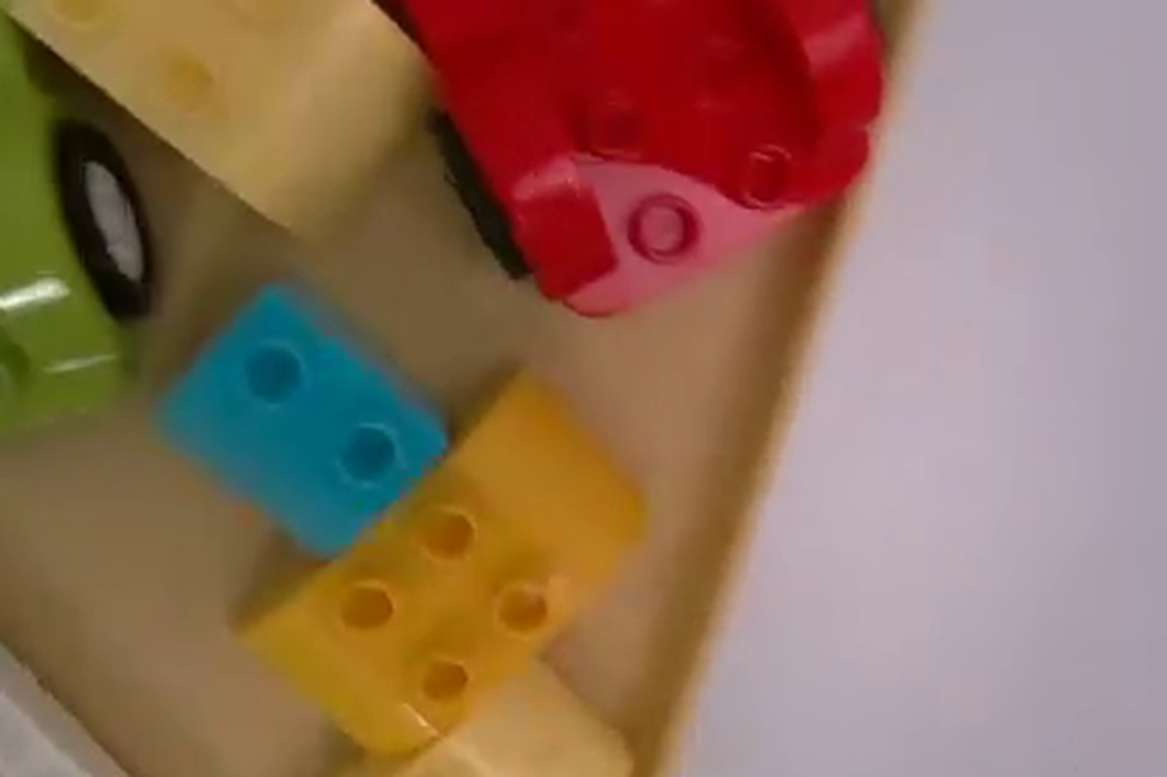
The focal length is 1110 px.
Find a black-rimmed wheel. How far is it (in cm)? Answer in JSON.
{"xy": [105, 216], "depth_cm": 15.1}
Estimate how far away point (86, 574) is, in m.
0.18
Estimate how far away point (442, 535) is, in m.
0.16
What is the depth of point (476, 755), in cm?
17.2
